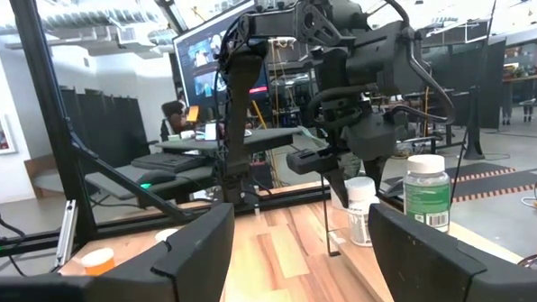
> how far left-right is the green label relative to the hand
right: 0.203 m
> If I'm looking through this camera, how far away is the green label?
0.415 m
